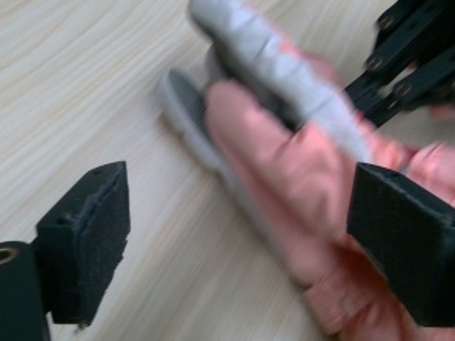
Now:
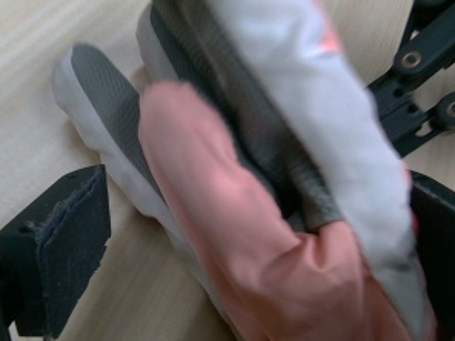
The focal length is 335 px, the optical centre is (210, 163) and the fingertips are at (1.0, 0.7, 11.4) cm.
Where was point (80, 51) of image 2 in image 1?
[174, 70]
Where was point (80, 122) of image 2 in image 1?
[172, 113]
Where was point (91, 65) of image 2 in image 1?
[179, 80]
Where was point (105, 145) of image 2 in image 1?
[186, 126]
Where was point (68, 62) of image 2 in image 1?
[165, 79]
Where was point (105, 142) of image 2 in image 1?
[186, 124]
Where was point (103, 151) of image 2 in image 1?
[186, 130]
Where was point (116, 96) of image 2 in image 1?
[192, 96]
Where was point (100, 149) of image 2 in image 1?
[184, 130]
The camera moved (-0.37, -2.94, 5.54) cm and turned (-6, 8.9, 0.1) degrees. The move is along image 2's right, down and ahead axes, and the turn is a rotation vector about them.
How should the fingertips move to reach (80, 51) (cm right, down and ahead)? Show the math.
Match in image 1: (174, 70)
Lens distortion: small
Corrected for the turn = (174, 70) rotated by (6, -8.9, -0.1) degrees = (117, 27)
Parallax in x = 117 − 80 = 37 px
Pixels from centre = 117 − 210 = -93 px
Depth = (focal length × move right − pixels from centre × move ahead) / parallax = (335 × (-0.37) − (-93) × 5.54) / 37 = (-123.95 − (-515.22)) / 37 = 391.27 / 37 = 10.6 cm
Right of the camera = (x − centre x) × depth / focal length = (80 − 210) × 10.6 / 335 = -4.1 cm
Down from the camera = (y − centre y) × depth / focal length = (51 − 163) × 10.6 / 335 = -3.5 cm
Offset = (right, down, depth) − fingertips = (-4.1, -3.5, 10.6) − (1.0, 0.7, 11.4) = (-5.1, -4.2, -0.8) cm
Would closing now pinch that exact spot? no
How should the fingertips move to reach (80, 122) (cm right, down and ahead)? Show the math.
Match in image 1: (172, 113)
Lens distortion: small
Corrected for the turn = (172, 113) rotated by (6, -8.9, -0.1) degrees = (116, 74)
Parallax in y = 74 − 122 = -48 px
Pixels from centre = 74 − 163 = -89 px
Depth = (focal length × move down − pixels from centre × move ahead) / parallax = (335 × (-2.94) − (-89) × 5.54) / (-48) = (-984.9 − (-493.06)) / (-48) = -491.84 / (-48) = 10.2 cm
Right of the camera = (x − centre x) × depth / focal length = (80 − 210) × 10.2 / 335 = -4.0 cm
Down from the camera = (y − centre y) × depth / focal length = (122 − 163) × 10.2 / 335 = -1.2 cm
Offset = (right, down, depth) − fingertips = (-4.0, -1.2, 10.2) − (1.0, 0.7, 11.4) = (-5.0, -1.9, -1.2) cm
Would closing now pinch that exact spot? no
